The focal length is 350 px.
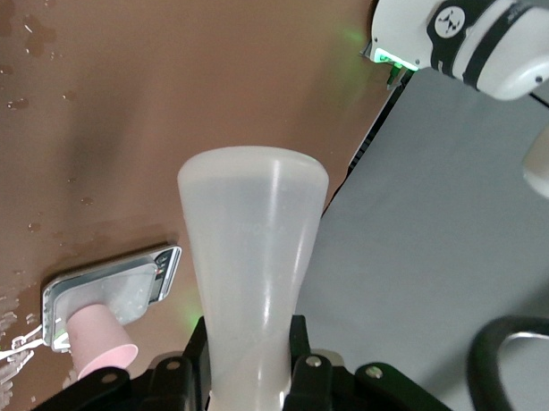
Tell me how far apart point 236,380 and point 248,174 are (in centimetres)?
7.8

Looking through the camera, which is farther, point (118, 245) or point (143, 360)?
point (143, 360)

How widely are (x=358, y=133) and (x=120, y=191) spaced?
21.37 inches

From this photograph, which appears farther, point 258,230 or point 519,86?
point 519,86

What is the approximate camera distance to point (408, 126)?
132.8 centimetres

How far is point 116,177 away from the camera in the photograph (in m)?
0.425

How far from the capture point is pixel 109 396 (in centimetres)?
10.1

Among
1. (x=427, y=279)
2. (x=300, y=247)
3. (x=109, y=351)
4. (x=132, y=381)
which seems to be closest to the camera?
(x=132, y=381)

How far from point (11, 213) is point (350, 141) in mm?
638

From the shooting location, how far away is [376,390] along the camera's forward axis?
10.0 centimetres

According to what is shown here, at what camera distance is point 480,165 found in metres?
1.190

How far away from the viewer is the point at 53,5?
27.3 cm

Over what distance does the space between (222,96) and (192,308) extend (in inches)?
21.58

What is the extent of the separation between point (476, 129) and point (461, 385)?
3.299 feet

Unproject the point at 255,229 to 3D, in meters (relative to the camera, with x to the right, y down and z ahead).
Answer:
(-0.007, 0.009, 0.132)

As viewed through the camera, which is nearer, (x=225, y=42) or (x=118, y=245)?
(x=225, y=42)

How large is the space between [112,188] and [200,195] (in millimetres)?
339

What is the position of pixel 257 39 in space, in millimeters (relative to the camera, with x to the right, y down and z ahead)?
(-20, -205, 426)

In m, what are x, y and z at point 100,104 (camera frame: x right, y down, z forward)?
(-0.177, -0.103, 0.350)

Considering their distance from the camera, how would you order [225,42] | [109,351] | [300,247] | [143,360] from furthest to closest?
[143,360], [109,351], [225,42], [300,247]

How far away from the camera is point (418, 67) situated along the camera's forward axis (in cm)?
54.3

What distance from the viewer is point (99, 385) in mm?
103

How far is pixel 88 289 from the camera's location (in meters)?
0.464
